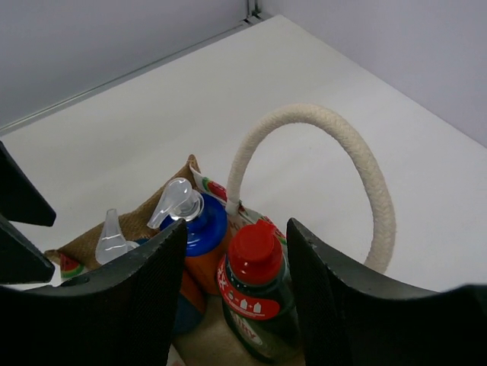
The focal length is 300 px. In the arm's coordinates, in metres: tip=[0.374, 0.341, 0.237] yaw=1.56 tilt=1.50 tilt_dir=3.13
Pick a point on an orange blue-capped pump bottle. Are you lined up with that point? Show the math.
Orange blue-capped pump bottle: pixel (199, 241)
Going straight down, the gripper lands at: (237, 234)
Offset right in the picture ~ -0.033 m
Offset up in the picture ~ 0.030 m (measured in the arm's xy plane; from this camera angle, the point appears below the landing spot)
Picture right, in the arm's axes = (cos(yaw), sin(yaw)) = (cos(1.56), sin(1.56)) = (0.011, 1.000)
Picture up, in the arm's axes = (-sin(yaw), cos(yaw)) = (-1.000, 0.011)
Move = offset right * picture right + offset up * picture up = -0.033 * (0.011, 1.000) + 0.030 * (-1.000, 0.011) = (-0.030, -0.033) m
New position = tip + move = (0.374, 0.341) + (-0.030, -0.033) = (0.344, 0.308) m
Distance to move = sqrt((-0.030)**2 + (-0.033)**2) = 0.045 m
Lined up (within 0.02 m)? 0.045 >= 0.02, so no
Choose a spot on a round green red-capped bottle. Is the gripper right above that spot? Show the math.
Round green red-capped bottle: pixel (254, 293)
Going straight down, the gripper lands at: (237, 234)
Offset right in the picture ~ 0.008 m
Offset up in the picture ~ -0.021 m
Picture right, in the arm's axes = (cos(yaw), sin(yaw)) = (cos(1.56), sin(1.56)) = (0.011, 1.000)
Picture up, in the arm's axes = (-sin(yaw), cos(yaw)) = (-1.000, 0.011)
Move = offset right * picture right + offset up * picture up = 0.008 * (0.011, 1.000) + (-0.021) * (-1.000, 0.011) = (0.021, 0.008) m
New position = tip + move = (0.374, 0.341) + (0.021, 0.008) = (0.395, 0.349) m
Distance to move = sqrt(0.021**2 + 0.008**2) = 0.022 m
Lined up (within 0.02 m)? 0.022 >= 0.02, so no
